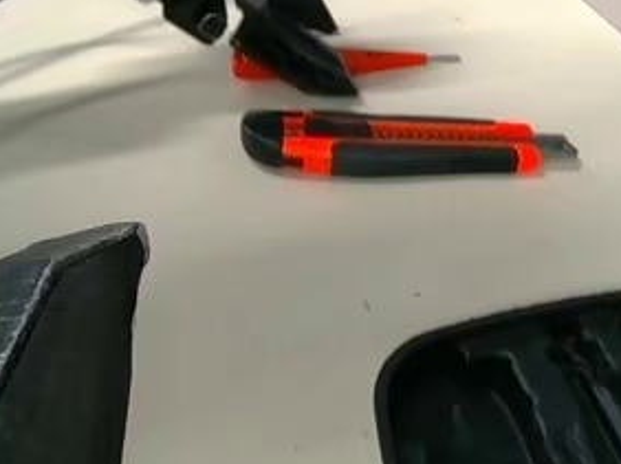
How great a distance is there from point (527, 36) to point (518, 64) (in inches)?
1.29

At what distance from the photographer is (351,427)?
293 millimetres

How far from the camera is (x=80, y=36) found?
489mm

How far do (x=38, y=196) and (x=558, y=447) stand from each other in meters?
0.244

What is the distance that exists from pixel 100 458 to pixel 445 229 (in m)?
0.299

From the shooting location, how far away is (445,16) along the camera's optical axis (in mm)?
510

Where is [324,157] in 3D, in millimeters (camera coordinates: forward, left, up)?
(383, -7, 33)

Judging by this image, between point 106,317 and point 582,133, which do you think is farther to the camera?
point 582,133

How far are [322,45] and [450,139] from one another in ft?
0.314

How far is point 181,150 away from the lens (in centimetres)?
41.1

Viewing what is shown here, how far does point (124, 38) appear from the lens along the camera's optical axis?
0.488m

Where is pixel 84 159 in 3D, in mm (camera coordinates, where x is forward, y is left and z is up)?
(407, 103, 34)

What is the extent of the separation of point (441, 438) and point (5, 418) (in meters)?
0.222

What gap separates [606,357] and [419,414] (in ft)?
0.219

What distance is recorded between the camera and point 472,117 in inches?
17.02

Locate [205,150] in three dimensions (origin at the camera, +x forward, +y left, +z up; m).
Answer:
(0.411, 0.048, 0.038)

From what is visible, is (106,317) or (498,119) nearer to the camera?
(106,317)

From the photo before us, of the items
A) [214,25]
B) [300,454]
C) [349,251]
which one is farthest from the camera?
[214,25]

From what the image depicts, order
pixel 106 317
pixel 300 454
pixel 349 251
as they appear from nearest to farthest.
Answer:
pixel 106 317 → pixel 300 454 → pixel 349 251

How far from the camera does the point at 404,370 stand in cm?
28.4

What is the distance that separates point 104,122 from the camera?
428mm

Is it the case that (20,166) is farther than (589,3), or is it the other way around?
(589,3)

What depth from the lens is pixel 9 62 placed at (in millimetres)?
469
